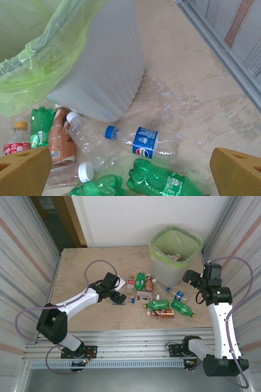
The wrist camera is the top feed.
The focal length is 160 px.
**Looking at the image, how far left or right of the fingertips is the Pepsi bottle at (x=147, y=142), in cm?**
Right by 3.1 centimetres

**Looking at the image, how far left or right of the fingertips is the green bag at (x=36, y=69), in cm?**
Left by 7.3 centimetres

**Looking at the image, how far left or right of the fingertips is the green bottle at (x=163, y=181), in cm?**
Right by 5.8 centimetres

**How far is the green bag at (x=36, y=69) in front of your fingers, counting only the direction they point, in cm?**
5.1 centimetres

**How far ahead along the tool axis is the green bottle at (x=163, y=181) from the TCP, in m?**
0.117 metres

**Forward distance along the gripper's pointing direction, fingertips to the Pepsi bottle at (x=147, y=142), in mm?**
173 millimetres

